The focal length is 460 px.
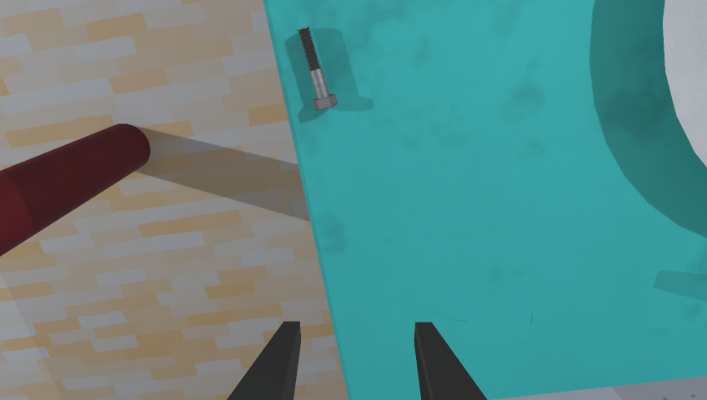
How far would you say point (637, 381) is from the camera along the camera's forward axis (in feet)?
0.718

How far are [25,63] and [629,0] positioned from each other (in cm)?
97.7

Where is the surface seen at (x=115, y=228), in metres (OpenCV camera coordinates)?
(-0.485, 0.059, 0.947)

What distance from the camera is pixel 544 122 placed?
0.177m

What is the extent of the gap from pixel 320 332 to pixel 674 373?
864mm

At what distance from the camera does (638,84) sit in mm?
171

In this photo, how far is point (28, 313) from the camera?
102.4cm

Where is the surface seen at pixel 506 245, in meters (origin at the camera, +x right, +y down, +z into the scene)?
(0.064, 0.019, 0.195)

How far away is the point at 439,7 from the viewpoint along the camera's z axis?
6.43 inches

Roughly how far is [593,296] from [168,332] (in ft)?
3.312

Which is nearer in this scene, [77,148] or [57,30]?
[77,148]

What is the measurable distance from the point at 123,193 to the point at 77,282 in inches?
9.67

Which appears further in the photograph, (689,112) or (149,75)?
(149,75)

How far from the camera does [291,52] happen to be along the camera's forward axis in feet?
0.557

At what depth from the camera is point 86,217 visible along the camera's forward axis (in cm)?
93.9

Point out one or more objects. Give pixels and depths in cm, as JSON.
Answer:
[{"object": "bolt", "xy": [316, 73], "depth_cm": 16.6}]

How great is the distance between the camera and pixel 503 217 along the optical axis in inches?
7.52

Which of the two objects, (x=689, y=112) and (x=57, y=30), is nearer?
(x=689, y=112)
